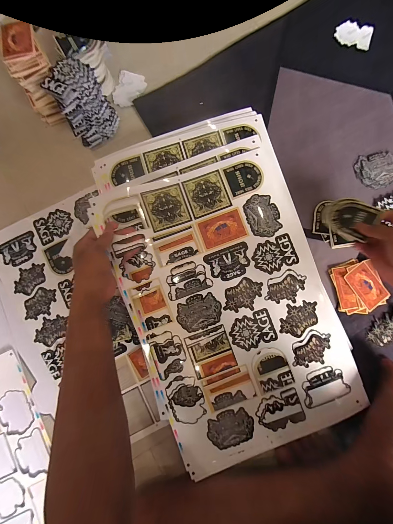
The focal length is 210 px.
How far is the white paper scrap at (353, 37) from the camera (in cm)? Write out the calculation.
Edge pixels: (335, 29), (371, 39)
Actual size: about 7.9 cm
Size in the image = sqrt((371 - 335)^2 + (39 - 29)^2) = 37 px
Depth = focal length * actual size / size in the image = 210 * 7.9 / 37 = 44.8 cm
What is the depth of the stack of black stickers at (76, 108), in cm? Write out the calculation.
Edge pixels: (57, 61), (109, 139)
Actual size: about 17.5 cm
Size in the image = sqrt((109 - 57)^2 + (139 - 61)^2) = 94 px
Depth = focal length * actual size / size in the image = 210 * 17.5 / 94 = 39.1 cm
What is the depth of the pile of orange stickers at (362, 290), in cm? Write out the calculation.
Edge pixels: (348, 260), (367, 314)
Actual size: about 10.8 cm
Size in the image = sqrt((367 - 348)^2 + (314 - 260)^2) = 57 px
Depth = focal length * actual size / size in the image = 210 * 10.8 / 57 = 39.8 cm
